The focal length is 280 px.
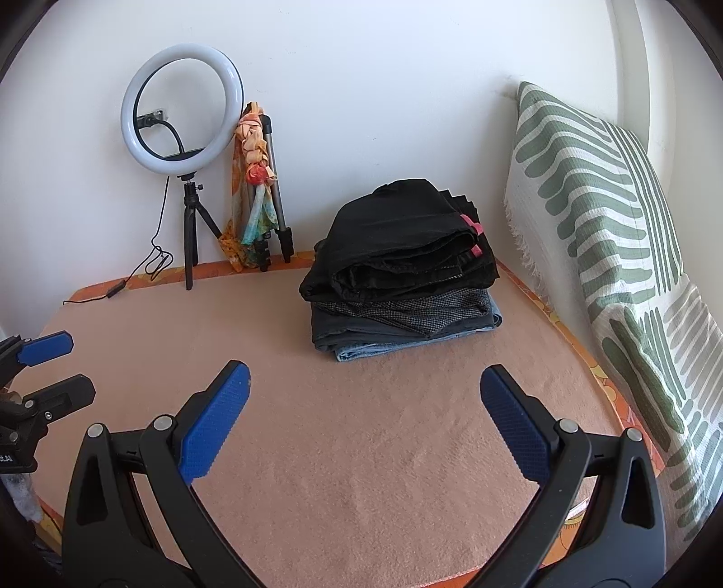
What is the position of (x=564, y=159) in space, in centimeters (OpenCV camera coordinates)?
(37.6, -23.7, 38.5)

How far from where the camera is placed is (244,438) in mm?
244

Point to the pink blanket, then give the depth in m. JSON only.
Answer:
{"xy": [362, 430], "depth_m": 0.260}

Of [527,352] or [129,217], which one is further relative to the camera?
[129,217]

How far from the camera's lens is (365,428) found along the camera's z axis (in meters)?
0.262

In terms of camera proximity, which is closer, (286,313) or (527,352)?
(527,352)

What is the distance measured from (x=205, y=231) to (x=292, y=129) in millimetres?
279

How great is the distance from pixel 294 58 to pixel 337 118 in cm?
15.4

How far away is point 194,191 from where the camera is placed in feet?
1.438

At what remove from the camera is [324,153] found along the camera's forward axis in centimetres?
49.7

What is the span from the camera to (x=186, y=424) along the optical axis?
66 mm

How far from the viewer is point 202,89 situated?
0.364m

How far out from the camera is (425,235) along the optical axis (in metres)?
0.281

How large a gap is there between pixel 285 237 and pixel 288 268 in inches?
2.45

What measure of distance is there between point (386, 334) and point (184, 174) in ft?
1.450

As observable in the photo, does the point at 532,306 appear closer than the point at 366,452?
No

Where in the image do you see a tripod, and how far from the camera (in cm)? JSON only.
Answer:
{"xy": [181, 113], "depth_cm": 37.8}

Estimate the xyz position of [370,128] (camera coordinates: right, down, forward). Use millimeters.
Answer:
(13, -307, 484)

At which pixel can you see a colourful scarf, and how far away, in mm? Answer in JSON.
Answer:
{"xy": [258, 181], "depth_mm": 403}

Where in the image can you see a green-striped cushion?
[610,249]

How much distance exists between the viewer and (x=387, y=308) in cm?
32.1
